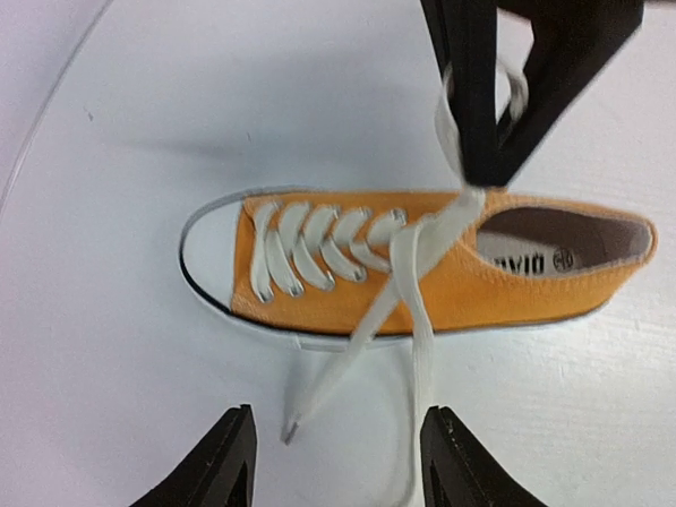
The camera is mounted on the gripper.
[request] How far should the hand move laterally to line up with the white toe cap? (Unit: m) Round it.
[reply] left by 0.07 m
[request] The white toe cap: still ahead of the fingertips after they advance 0.049 m in the direction they face?
[reply] yes
